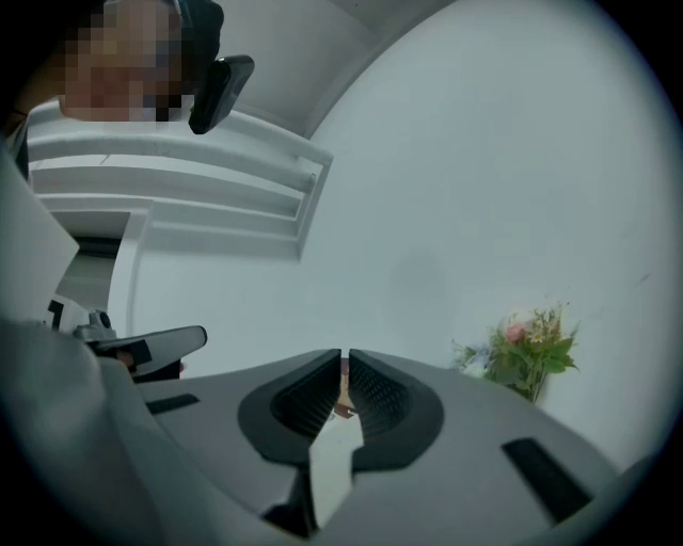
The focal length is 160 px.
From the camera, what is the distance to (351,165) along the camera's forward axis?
713 millimetres

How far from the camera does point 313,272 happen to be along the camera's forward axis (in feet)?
3.010

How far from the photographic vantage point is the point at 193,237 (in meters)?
0.684

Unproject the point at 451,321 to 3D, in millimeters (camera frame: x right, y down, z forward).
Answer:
(292, 136, 361)

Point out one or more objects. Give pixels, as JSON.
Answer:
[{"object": "flowers", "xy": [527, 352]}]

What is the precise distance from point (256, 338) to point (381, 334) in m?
0.644

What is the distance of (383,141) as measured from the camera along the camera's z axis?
0.564m

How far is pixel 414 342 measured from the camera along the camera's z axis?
0.436 m

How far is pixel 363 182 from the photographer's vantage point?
647mm

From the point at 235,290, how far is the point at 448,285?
936mm

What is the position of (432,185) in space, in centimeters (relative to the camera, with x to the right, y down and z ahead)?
(28.2, -25.9, 41.7)

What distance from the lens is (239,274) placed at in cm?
80.9

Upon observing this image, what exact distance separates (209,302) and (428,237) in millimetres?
969

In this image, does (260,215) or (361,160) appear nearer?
(361,160)

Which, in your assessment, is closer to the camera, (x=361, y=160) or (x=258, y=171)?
(x=361, y=160)

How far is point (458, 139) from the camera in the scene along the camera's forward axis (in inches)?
13.39

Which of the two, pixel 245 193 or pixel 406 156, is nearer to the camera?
pixel 406 156

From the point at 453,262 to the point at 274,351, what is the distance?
2.986ft
